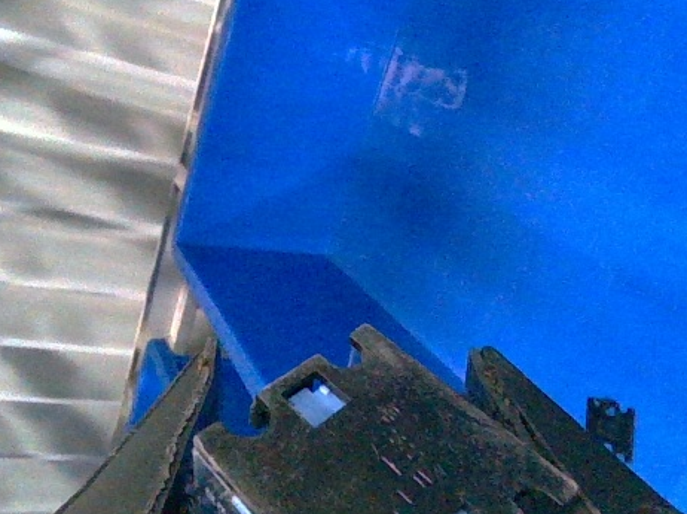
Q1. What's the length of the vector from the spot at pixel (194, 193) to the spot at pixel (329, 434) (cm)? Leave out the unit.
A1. 52.5

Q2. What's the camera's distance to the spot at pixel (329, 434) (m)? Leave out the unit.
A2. 0.072

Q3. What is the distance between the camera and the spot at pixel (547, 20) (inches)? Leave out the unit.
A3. 17.7

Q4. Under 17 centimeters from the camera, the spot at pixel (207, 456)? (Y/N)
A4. Y

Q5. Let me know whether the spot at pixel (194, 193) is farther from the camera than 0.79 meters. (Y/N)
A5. N

